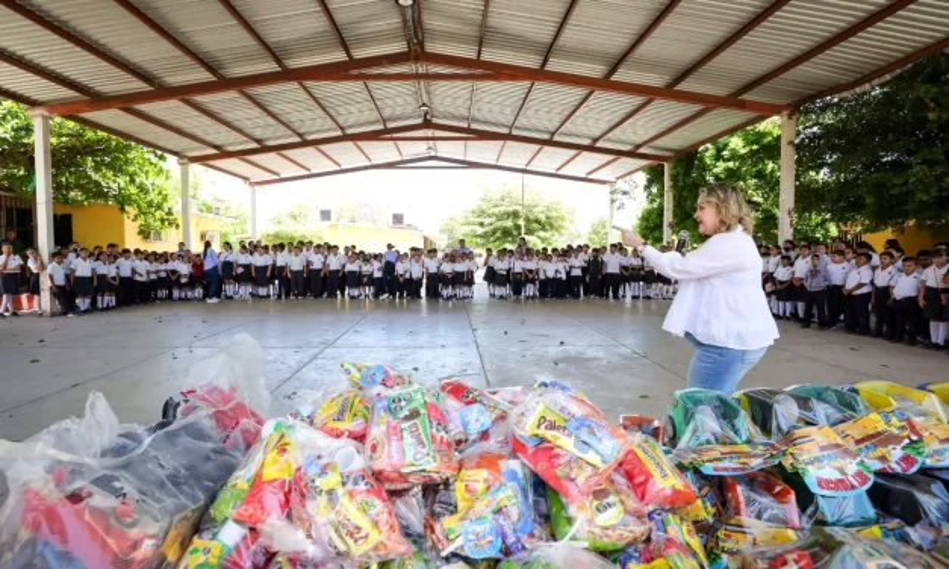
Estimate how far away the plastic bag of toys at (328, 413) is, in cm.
208.3
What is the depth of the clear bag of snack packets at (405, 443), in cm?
181.9
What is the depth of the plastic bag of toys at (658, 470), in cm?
180.1
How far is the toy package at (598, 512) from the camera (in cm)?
168.9
